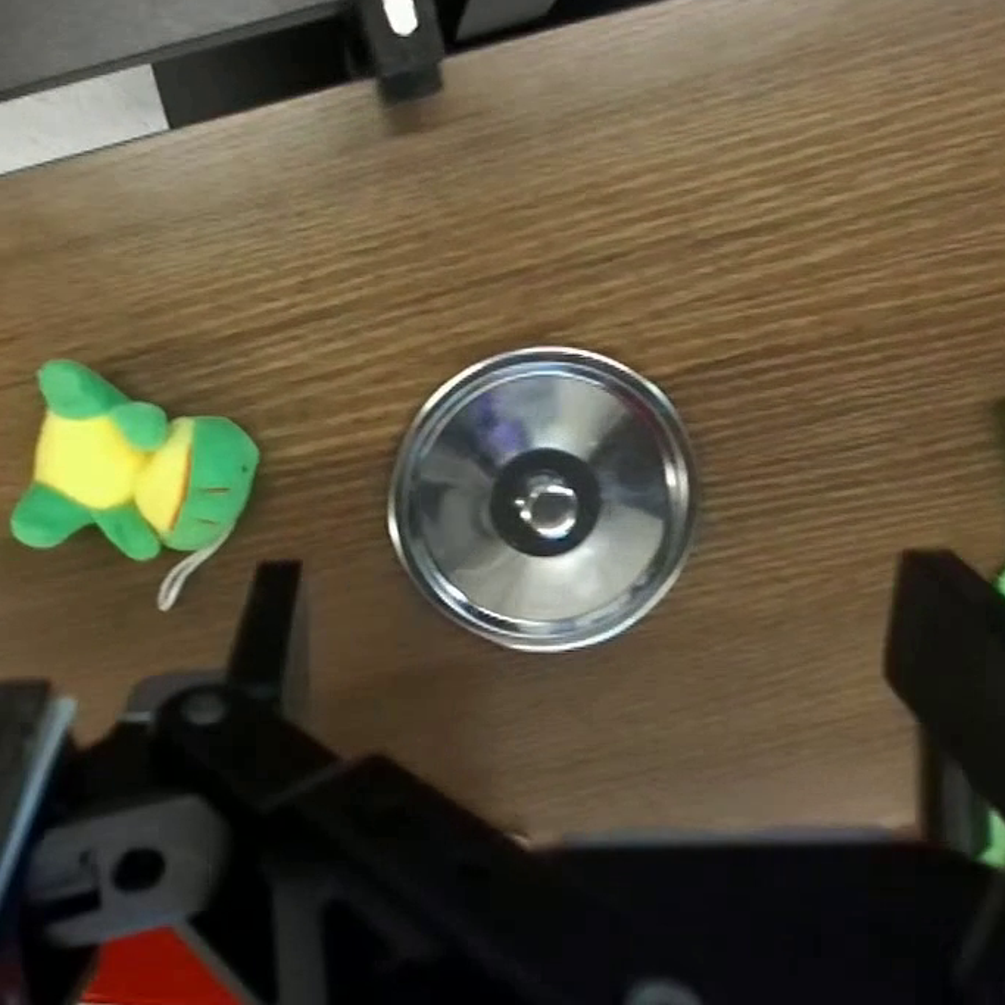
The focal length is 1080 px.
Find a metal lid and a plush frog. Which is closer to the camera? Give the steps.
Metal lid: pixel (542, 492), depth ≈ 32.9 cm
Plush frog: pixel (143, 473), depth ≈ 29.7 cm
Comparison: 29.7 < 32.9
Answer: plush frog
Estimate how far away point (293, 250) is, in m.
0.318
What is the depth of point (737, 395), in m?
0.331
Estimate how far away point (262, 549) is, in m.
0.339
